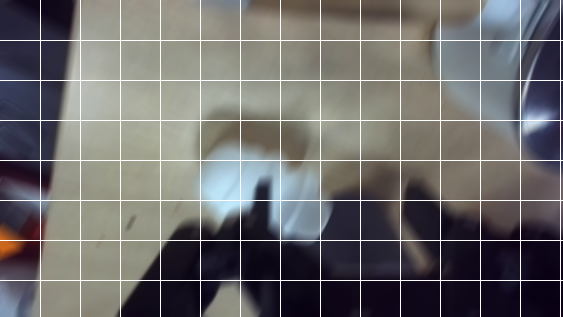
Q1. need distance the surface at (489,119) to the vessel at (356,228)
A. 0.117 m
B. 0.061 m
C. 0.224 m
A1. A.

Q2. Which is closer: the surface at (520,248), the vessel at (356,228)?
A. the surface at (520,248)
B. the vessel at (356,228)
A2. A.

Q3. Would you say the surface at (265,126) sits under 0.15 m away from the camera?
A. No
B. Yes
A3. A.

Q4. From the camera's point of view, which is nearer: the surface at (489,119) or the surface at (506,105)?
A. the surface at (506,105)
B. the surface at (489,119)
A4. A.

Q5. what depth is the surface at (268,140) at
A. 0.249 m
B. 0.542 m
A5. A.

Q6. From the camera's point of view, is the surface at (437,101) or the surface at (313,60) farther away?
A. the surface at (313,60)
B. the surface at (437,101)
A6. B.

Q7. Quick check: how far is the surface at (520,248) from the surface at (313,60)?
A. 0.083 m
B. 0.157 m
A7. B.

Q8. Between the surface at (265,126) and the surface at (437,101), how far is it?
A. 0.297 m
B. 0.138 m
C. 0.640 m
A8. B.

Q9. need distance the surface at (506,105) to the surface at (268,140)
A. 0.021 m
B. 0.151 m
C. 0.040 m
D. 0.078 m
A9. B.

